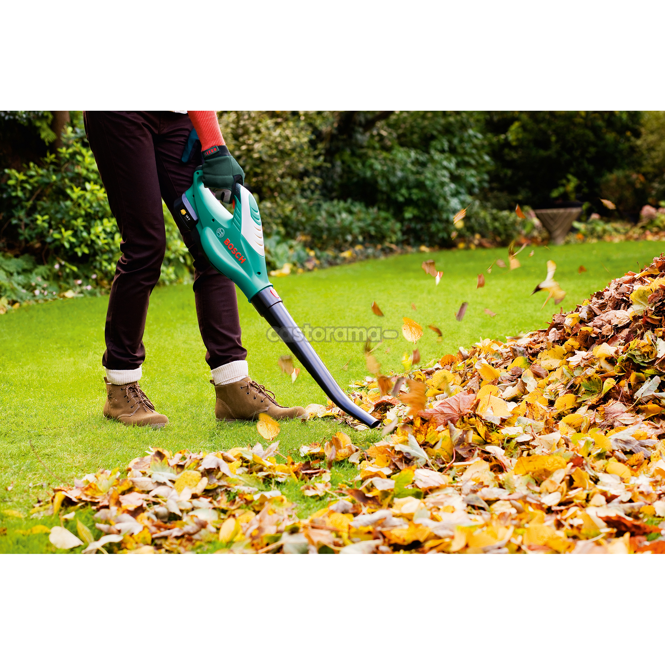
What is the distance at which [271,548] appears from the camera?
4.77 ft

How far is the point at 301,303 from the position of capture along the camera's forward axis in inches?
190

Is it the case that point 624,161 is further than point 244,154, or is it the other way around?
point 624,161

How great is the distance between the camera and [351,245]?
8281 mm

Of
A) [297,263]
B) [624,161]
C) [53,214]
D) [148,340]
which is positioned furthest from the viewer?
[624,161]

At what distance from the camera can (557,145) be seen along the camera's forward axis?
12492mm

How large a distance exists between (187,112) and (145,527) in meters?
1.56

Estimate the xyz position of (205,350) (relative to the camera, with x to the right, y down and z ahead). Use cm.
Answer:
(-74, 10, 365)

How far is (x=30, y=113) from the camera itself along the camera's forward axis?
5.33 meters

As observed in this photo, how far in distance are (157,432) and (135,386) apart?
0.24 m

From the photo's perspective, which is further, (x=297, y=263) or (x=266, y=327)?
(x=297, y=263)

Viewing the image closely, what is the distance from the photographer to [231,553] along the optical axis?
57.9 inches

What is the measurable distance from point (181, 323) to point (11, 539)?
2759mm

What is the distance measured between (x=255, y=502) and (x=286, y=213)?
6.47m

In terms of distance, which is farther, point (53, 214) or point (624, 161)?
point (624, 161)

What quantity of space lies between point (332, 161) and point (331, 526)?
8.33 meters

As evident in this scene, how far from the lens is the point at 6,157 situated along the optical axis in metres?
5.59

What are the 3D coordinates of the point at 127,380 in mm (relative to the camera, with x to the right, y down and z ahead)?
(-784, 184, 2396)

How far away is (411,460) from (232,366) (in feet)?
2.80

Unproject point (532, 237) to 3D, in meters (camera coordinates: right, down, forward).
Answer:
(3.45, -1.64, 10.85)

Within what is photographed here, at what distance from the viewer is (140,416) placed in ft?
7.75

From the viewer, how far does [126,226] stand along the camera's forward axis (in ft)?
7.59

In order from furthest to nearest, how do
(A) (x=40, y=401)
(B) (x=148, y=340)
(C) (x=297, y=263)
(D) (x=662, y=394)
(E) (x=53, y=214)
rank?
(C) (x=297, y=263) → (E) (x=53, y=214) → (B) (x=148, y=340) → (A) (x=40, y=401) → (D) (x=662, y=394)
